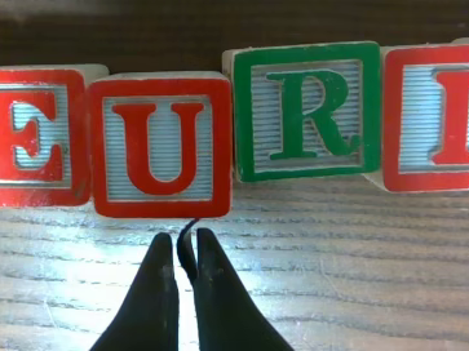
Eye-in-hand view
**If the photo were cut vertically halfway between the green-faced cube at pixel (305,87) and the red-faced cube at pixel (159,112), would the green-faced cube at pixel (305,87) be on the right or left piece?**
right

**Pushing the red-faced cube at pixel (159,112) from its left side in the image, would it travel toward the middle or the edge of the photo?**
the middle

